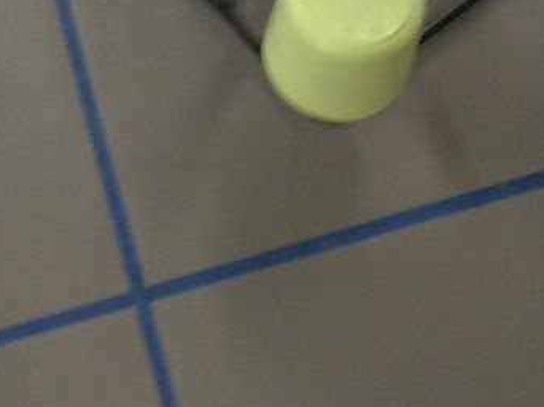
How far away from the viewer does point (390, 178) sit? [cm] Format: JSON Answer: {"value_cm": 44.4}
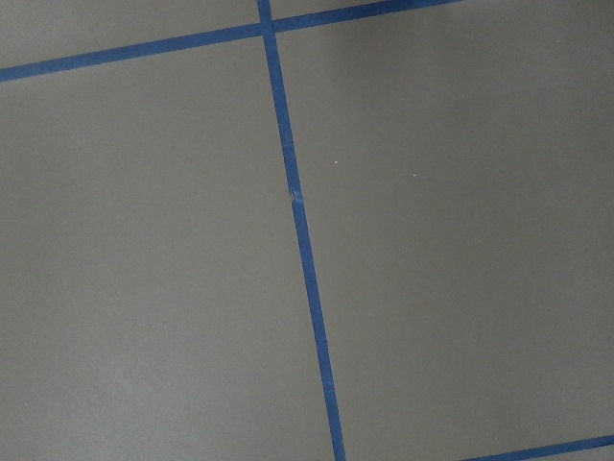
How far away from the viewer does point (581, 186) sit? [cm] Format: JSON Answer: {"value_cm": 37.0}
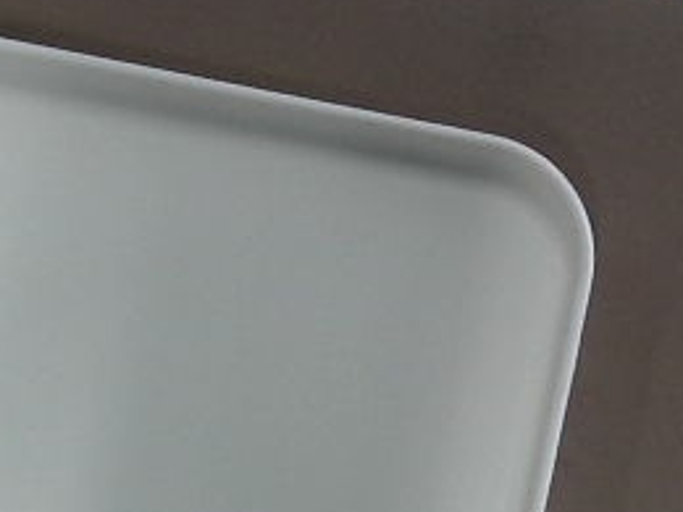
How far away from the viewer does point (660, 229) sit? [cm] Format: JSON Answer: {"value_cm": 32.8}
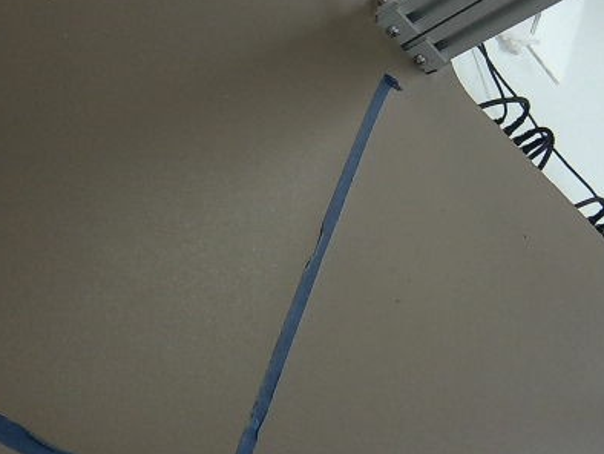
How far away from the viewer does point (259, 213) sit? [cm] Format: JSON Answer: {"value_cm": 42.8}
